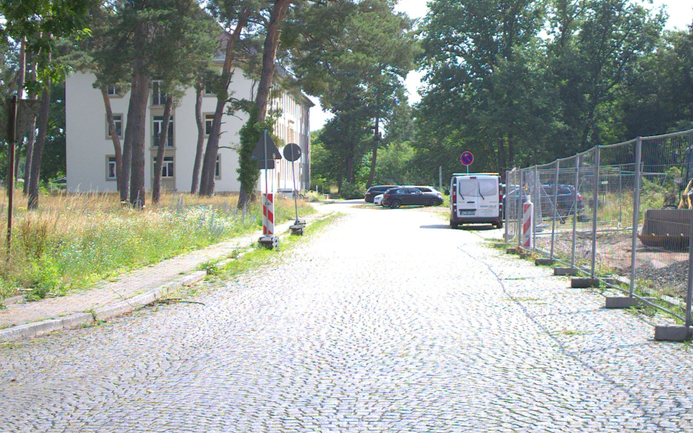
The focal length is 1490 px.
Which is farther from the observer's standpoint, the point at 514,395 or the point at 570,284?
the point at 570,284

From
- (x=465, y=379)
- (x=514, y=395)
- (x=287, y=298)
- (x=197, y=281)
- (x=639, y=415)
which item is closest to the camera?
(x=639, y=415)

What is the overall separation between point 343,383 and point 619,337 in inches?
159

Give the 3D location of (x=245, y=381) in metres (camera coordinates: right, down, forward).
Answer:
(-0.77, 1.25, 11.41)

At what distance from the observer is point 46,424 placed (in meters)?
9.25

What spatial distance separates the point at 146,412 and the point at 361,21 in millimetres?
57151

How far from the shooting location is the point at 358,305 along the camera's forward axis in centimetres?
1805

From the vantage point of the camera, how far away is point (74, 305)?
1857 cm

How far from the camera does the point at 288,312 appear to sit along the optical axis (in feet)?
56.7

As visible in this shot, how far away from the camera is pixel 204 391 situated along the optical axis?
10.8 metres

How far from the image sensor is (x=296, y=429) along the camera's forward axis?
29.7 ft

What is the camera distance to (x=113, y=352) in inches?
542

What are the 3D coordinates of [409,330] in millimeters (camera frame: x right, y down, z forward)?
(636, 1139, 14944)

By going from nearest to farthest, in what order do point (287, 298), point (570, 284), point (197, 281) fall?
point (287, 298)
point (570, 284)
point (197, 281)

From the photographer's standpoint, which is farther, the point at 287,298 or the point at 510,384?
the point at 287,298

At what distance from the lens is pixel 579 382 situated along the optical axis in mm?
11137

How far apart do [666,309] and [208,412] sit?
8450 mm

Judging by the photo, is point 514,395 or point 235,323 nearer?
point 514,395

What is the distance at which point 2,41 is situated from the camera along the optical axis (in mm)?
17718

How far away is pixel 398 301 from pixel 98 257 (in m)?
7.27

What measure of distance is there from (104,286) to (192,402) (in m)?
12.0

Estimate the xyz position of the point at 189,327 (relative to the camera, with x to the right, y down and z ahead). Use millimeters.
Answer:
(-1662, 1175, 15794)

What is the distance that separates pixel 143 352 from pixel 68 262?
28.3 feet
